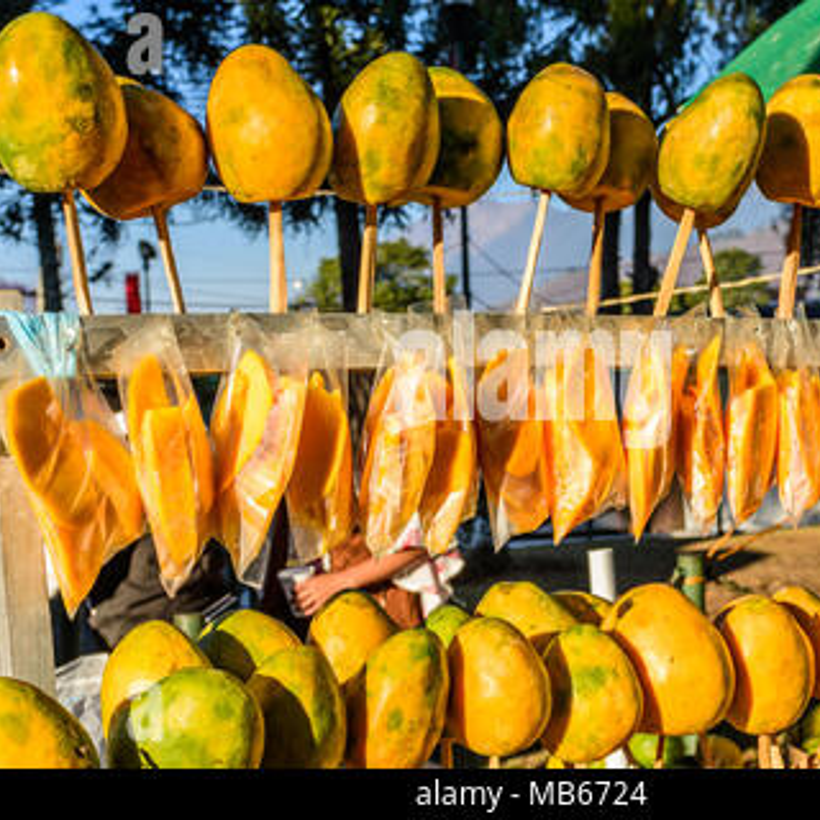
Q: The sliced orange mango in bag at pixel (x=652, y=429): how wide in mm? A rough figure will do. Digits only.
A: 48
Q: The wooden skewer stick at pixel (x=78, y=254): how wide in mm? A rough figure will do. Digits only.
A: 10
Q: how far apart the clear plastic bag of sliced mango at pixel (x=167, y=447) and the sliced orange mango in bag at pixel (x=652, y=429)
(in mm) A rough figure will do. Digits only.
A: 429
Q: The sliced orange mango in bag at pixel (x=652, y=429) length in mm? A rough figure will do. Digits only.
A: 173
